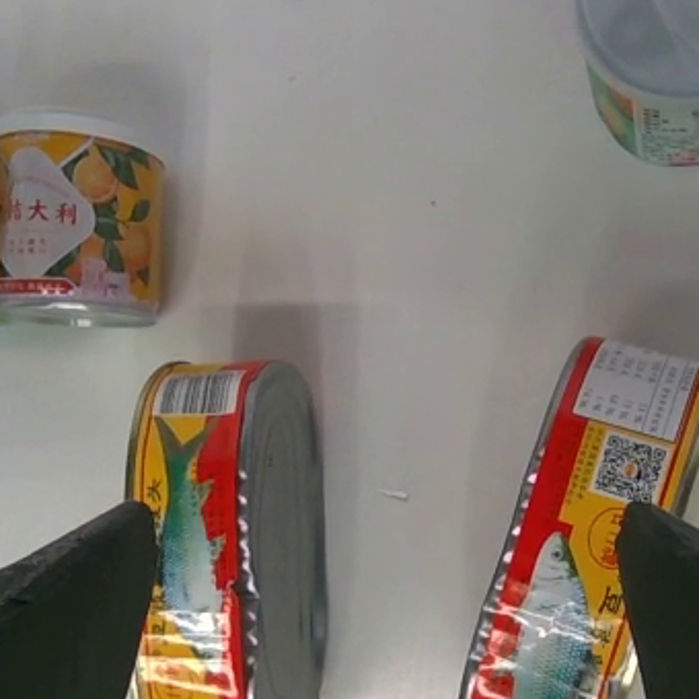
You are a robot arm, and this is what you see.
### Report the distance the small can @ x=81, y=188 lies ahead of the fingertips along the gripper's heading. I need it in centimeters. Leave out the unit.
17.4

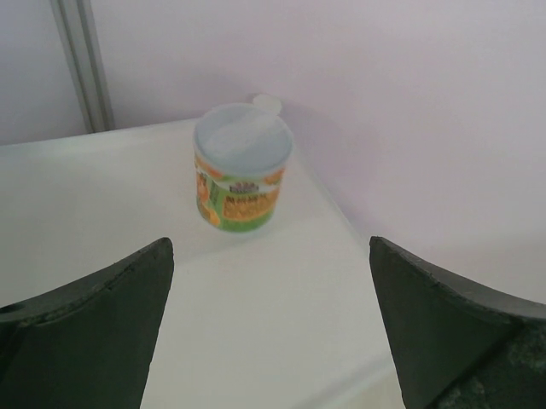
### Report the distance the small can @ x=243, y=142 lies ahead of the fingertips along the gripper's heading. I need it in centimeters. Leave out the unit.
11.1

